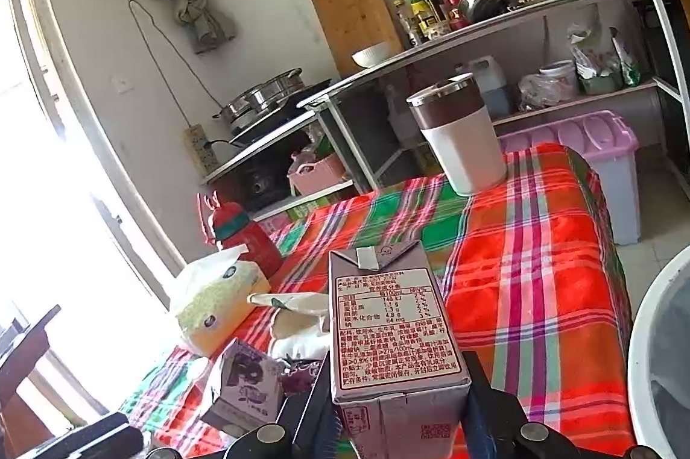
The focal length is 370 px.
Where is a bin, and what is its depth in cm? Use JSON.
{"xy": [660, 288], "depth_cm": 19.1}
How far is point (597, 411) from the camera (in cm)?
16.0
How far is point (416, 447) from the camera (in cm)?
11.0
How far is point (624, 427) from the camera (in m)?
0.146
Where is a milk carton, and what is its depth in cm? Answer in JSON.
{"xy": [395, 348], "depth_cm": 10.6}
